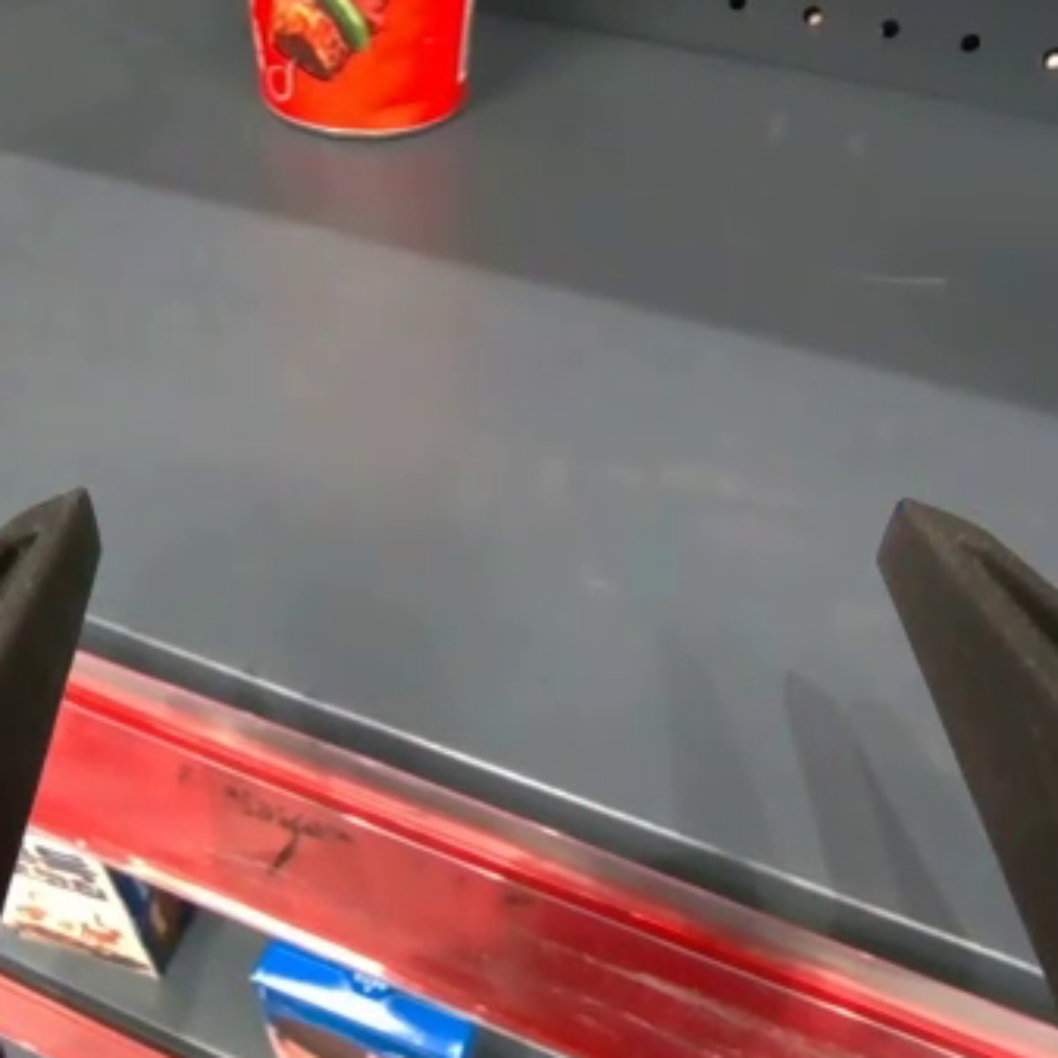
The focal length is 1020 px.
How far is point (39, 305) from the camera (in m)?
0.276
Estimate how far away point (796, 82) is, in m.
0.373
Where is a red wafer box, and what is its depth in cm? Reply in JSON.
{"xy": [361, 57], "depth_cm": 32.5}
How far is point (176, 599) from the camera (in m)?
0.210
